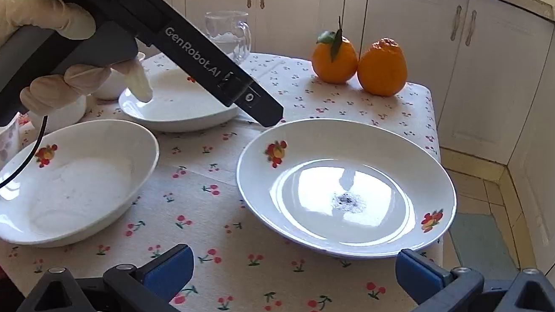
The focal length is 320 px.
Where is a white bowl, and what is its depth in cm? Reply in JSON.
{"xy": [180, 107], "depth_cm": 39.5}
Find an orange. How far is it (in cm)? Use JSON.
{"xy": [382, 66], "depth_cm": 44.3}
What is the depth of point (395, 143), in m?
0.302
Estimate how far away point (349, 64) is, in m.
0.473
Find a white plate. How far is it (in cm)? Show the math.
Location: (347, 188)
Endpoints: (238, 162), (454, 215)
Span in the image = √((454 - 238)² + (215 - 162)²) = 222 px
True span ≈ 17.3 cm
Distance from the camera = focal length · true span / span in the image = 320 · 17.3 / 222 = 24.9 cm
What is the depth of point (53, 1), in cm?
9.7
